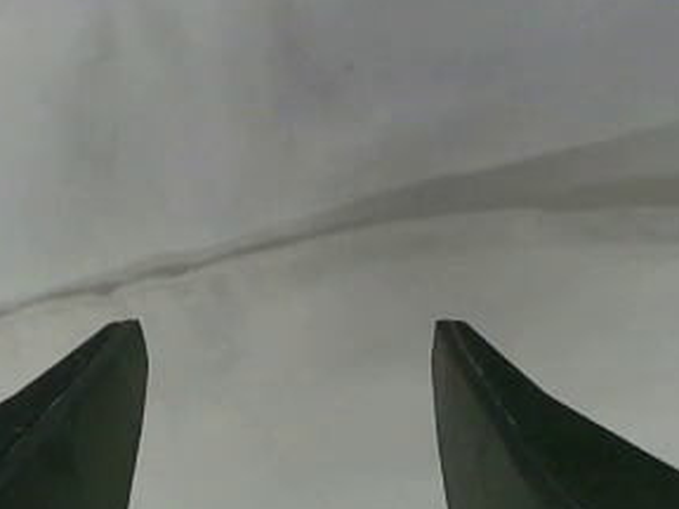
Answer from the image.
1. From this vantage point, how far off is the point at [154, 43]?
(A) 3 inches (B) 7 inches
(B)
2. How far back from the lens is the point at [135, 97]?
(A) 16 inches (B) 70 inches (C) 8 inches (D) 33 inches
(C)
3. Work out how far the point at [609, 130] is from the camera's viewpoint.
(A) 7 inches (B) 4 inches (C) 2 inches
(A)
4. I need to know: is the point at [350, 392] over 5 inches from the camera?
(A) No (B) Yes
(B)
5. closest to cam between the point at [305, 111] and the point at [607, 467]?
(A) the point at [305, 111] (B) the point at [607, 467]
(B)
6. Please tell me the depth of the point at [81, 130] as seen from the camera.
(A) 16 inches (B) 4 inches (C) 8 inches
(C)
